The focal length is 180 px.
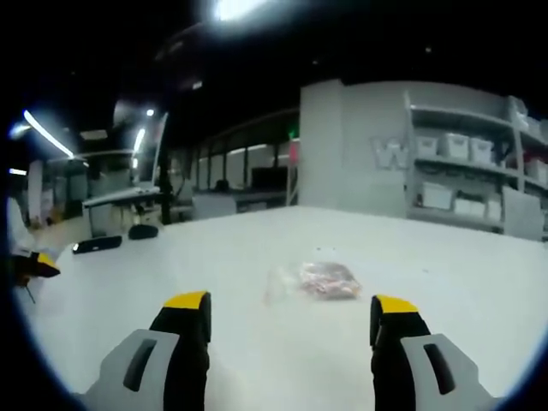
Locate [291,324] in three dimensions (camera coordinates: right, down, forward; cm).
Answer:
(0.6, 11.9, 16.6)

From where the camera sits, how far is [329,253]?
0.37 metres

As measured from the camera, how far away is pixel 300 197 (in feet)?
8.87

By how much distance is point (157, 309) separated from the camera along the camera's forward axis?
0.505ft

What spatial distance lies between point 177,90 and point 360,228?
766 mm

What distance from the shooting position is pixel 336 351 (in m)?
0.12

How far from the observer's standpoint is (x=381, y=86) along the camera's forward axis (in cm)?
195.7

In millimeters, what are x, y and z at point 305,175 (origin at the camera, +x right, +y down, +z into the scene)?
(281, -559, 2632)

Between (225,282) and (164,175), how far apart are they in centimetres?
56.1

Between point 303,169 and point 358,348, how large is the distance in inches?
104.11

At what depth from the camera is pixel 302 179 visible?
2665mm

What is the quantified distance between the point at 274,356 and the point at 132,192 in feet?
1.81

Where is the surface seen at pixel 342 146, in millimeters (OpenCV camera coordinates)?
(769, -911, 2299)

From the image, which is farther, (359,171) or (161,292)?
(359,171)

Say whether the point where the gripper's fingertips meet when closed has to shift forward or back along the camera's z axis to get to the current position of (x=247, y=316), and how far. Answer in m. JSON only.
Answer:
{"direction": "forward", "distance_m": 0.049}

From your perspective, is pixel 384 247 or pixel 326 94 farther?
pixel 326 94

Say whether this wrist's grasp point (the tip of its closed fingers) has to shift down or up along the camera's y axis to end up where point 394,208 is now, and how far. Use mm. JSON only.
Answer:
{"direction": "up", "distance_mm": 87}

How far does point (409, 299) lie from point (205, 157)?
5.28m

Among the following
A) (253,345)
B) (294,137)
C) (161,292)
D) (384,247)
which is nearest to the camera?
(253,345)

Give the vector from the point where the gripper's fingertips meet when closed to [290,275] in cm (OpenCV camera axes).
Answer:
(-0.4, 4.5, 15.1)

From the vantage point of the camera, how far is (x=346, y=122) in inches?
91.73

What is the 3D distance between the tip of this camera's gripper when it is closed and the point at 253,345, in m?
0.08

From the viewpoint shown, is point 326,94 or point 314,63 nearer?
point 314,63

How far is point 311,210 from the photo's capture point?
1007 millimetres

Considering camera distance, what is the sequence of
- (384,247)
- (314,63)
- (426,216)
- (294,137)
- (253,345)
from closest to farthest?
(253,345)
(384,247)
(426,216)
(314,63)
(294,137)

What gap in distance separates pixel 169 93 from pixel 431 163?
8.659 ft

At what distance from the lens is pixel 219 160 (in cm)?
435.1
